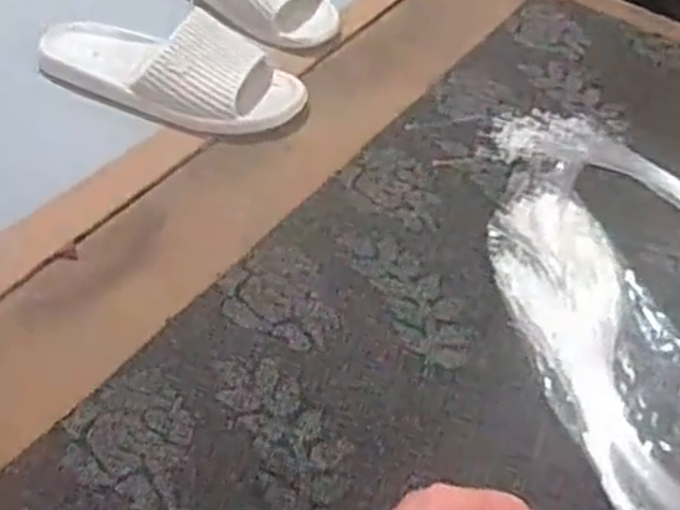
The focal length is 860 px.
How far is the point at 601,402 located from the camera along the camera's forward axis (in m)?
0.661

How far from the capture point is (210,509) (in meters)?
0.571

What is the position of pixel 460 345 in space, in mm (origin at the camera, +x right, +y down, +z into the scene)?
(91, 68, 695)

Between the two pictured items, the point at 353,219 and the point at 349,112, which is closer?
the point at 353,219

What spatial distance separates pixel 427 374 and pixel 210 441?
174mm

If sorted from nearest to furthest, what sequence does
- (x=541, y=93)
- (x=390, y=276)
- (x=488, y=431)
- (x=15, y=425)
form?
(x=15, y=425) < (x=488, y=431) < (x=390, y=276) < (x=541, y=93)

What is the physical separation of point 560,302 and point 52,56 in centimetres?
52.6

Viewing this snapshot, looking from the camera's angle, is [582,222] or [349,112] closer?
[582,222]

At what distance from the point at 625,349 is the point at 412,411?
17.4 cm

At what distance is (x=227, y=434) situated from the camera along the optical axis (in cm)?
60.9

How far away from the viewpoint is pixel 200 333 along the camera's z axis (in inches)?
26.01

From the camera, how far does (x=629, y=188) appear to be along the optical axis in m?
0.813

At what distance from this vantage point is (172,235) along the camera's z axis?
730 mm

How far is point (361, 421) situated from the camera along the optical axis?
2.093ft

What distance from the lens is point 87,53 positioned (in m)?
0.821

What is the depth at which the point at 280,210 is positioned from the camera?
2.556 ft

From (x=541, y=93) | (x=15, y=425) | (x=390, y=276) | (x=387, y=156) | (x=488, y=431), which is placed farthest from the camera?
(x=541, y=93)

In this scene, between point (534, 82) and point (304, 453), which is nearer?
point (304, 453)

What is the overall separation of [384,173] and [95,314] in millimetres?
300

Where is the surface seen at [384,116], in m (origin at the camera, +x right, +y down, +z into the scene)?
(0.043, -0.139, 0.866)

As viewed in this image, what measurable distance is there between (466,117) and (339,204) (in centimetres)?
18.7

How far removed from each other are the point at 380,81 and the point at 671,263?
0.326 metres

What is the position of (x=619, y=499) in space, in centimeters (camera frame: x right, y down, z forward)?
(18.1, 15.9, 62.0)
